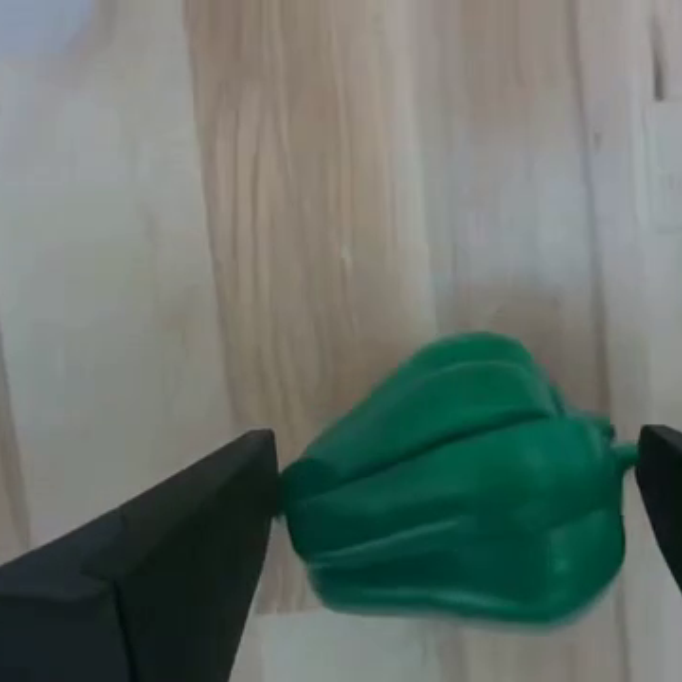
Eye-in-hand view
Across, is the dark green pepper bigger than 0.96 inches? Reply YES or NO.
YES

